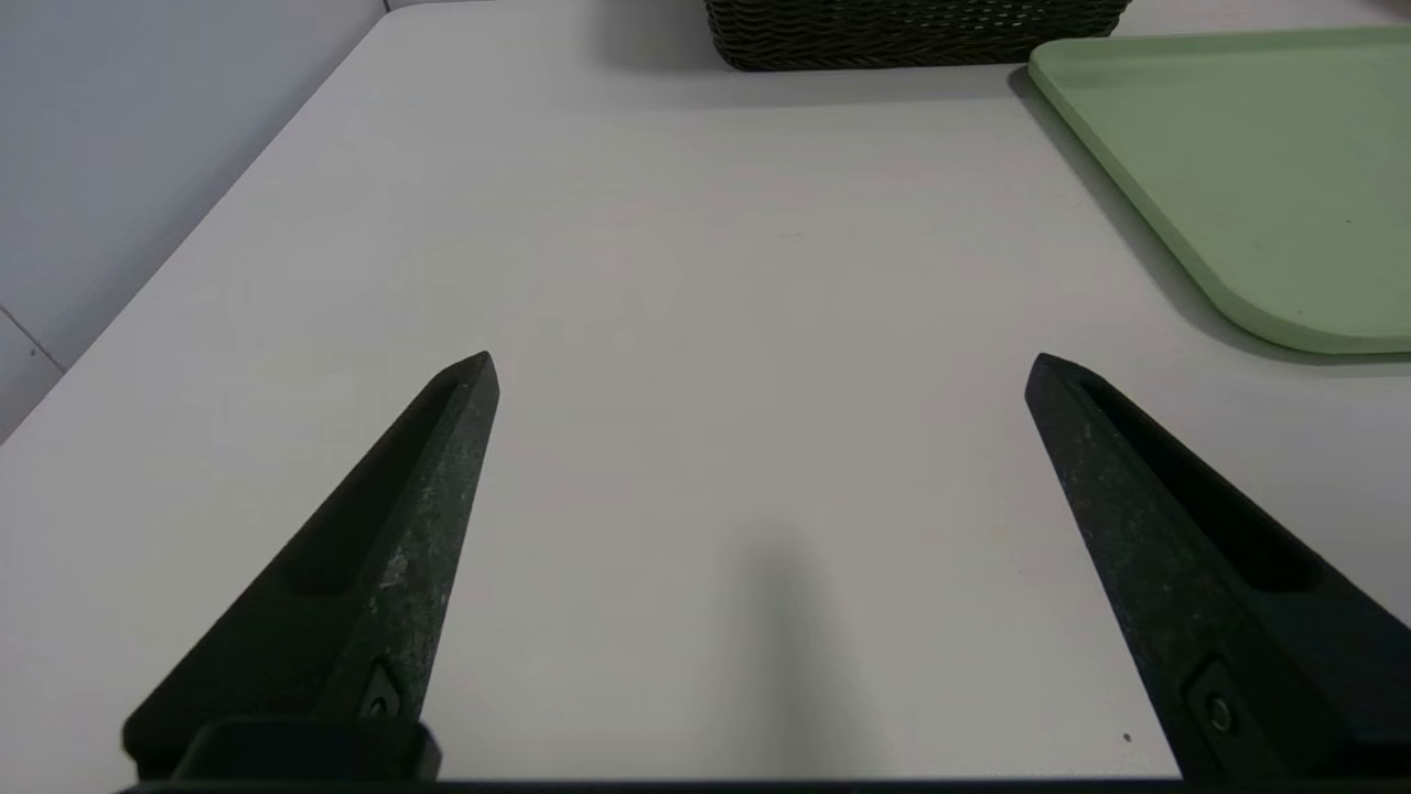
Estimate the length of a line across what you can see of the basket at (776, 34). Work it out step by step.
Real size ≈ 22.5 cm
Edge pixels: (713, 35), (1101, 35)
Apparent size = 1101 - 713 = 388 px
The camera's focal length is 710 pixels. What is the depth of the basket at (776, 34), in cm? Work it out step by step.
Distance from the camera = focal length × real size / apparent size = 710 × 22.5 / 388 = 41.2 cm
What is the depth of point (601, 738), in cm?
16.9
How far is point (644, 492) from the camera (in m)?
0.22
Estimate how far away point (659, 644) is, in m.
0.18
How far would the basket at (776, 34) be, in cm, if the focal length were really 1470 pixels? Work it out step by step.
Distance from the camera = focal length × real size / apparent size = 1470 × 22.5 / 388 = 85.2 cm
